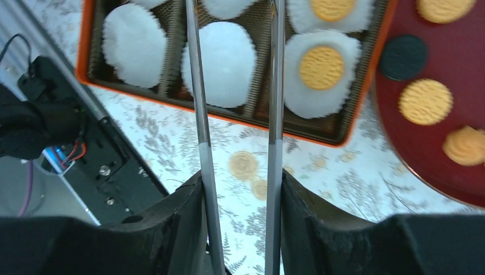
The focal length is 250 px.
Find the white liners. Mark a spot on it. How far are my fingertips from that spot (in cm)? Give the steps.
Where the fingertips would meet: pixel (243, 170), depth ≈ 14.9 cm
White liners: pixel (220, 63), depth ≈ 30.3 cm
Forward = object depth − fingertip depth = 30.3 − 14.9 = 15.4 cm
Right of the fingertips ≈ -2.9 cm
Down from the fingertips ≈ -11.3 cm
Distance = √(forward² + right² + down²) = √(15.4² + (-2.9)² + (-11.3)²) = 19.3 cm
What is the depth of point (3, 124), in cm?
24.0
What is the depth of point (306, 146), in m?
0.31
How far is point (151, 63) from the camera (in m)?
0.32
